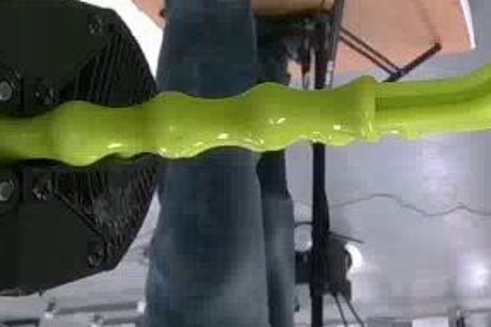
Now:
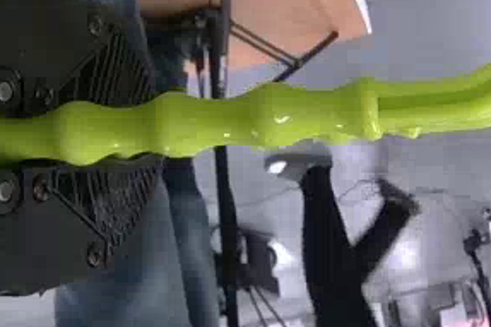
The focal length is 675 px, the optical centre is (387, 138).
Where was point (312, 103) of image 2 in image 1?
moved
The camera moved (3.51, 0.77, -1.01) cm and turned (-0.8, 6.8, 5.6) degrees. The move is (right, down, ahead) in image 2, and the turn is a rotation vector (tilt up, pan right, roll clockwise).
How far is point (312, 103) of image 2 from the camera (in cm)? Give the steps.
Same point in image 1: it moved, so can't triangulate
Estimated depth ≈ 14.9 cm
